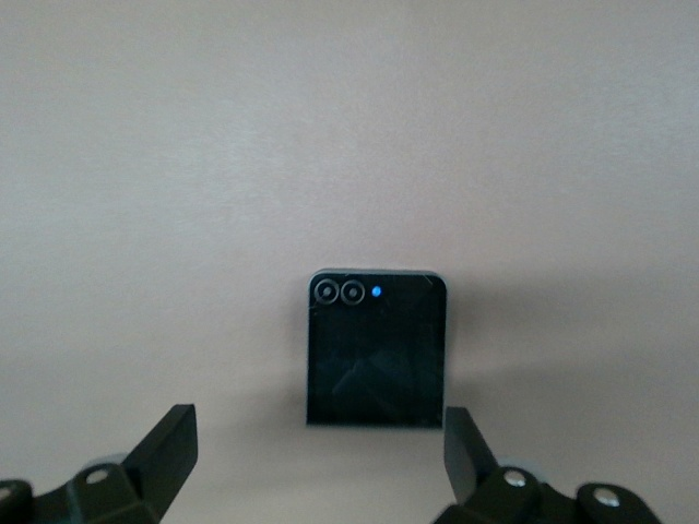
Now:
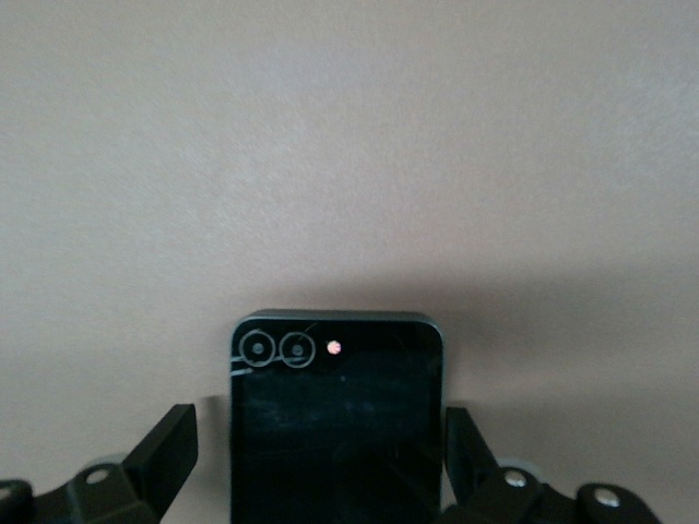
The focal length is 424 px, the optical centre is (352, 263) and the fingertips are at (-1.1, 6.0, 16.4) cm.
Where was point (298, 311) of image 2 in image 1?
[350, 269]
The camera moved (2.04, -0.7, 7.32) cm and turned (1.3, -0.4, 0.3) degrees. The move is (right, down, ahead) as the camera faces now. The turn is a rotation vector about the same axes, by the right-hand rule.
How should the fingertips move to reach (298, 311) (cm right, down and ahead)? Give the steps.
Same point in image 1: (350, 269)
Lens distortion: small
Without the rotation = (350, 269) rotated by (-1.3, 0.4, -0.3) degrees = (353, 279)
Shift in x = 353 - 298 = 55 px
Pixels from centre = 353 - 352 = 1 px
Depth = (focal length × move right - pixels from centre × move ahead) / shift = (424 × 2.04 - 1 × 7.32) / 55 = (864.96 - 7.32) / 55 = 857.64 / 55 = 15.6 cm
Right of the camera = (x - centre x) × depth / focal length = (298 - 352) × 15.6 / 424 = -2.0 cm
Down from the camera = (y - centre y) × depth / focal length = (311 - 263) × 15.6 / 424 = 1.8 cm
Offset = (right, down, depth) - fingertips = (-2.0, 1.8, 15.6) - (-1.1, 6.0, 16.4) = (-0.9, -4.2, -0.8) cm
Between the fingers? no
